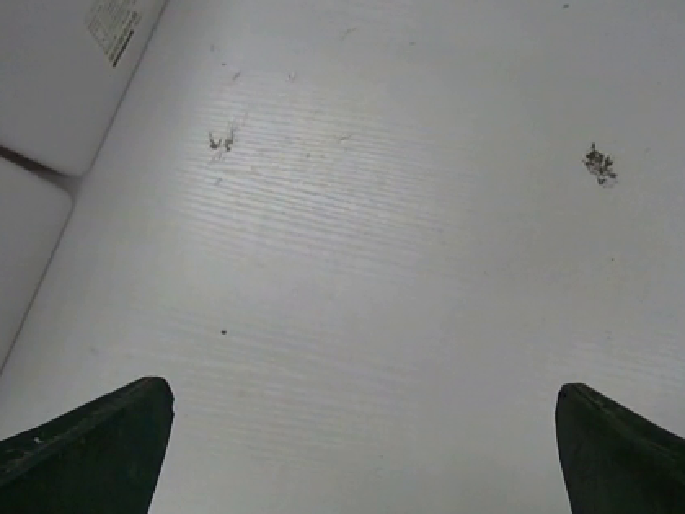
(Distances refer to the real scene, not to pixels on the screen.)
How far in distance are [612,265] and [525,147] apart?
0.249 feet

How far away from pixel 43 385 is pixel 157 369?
0.197ft

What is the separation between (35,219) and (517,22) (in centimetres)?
26.3

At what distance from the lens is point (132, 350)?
0.333 meters

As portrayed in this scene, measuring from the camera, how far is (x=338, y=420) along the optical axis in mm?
321

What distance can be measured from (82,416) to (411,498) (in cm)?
23.4

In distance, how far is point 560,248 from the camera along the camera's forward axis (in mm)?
326

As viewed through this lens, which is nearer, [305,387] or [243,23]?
[305,387]

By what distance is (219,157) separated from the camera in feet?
1.128

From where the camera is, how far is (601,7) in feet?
1.122

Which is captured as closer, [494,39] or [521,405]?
[521,405]

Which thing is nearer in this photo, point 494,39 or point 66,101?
point 66,101

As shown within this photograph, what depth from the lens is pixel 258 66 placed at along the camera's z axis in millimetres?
349

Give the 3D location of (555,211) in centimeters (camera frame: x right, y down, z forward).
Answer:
(11.1, -2.4, 32.9)

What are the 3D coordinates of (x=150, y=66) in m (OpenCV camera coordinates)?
(-0.100, -0.100, 0.353)

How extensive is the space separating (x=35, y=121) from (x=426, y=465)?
24.1cm

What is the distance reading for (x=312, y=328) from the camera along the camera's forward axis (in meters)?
0.329

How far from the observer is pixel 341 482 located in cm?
31.7

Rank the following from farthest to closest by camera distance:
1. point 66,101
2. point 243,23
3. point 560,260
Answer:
point 243,23, point 560,260, point 66,101

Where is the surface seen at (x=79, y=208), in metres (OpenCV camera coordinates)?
(-0.137, -0.025, 0.345)

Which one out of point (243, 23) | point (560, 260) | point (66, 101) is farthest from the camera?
point (243, 23)

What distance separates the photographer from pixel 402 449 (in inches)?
12.49

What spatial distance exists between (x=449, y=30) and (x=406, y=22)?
0.075ft
